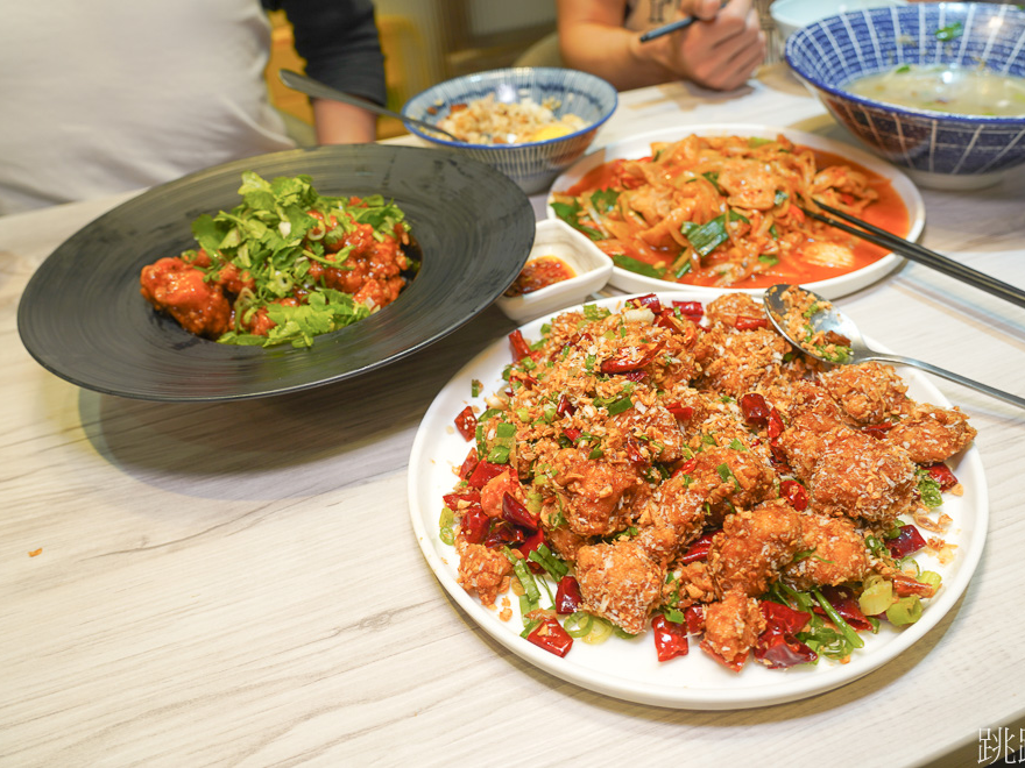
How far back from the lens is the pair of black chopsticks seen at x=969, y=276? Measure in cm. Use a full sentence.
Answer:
The camera depth at the pair of black chopsticks seen at x=969, y=276 is 48.0 centimetres.
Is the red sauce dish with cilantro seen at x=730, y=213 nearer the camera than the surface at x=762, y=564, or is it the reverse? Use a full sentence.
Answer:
Of the red sauce dish with cilantro seen at x=730, y=213 and the surface at x=762, y=564, nearest the camera position is the surface at x=762, y=564.
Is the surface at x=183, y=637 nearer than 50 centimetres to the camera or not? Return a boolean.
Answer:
true
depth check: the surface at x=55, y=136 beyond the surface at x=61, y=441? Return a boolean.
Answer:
true
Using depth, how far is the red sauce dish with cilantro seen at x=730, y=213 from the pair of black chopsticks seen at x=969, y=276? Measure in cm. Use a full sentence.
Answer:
A string stretched from the red sauce dish with cilantro seen at x=730, y=213 to the pair of black chopsticks seen at x=969, y=276 would measure 14.6 centimetres.
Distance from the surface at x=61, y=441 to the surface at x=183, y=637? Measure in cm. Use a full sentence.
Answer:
The vector from the surface at x=183, y=637 to the surface at x=61, y=441 has a length of 16.0 centimetres.
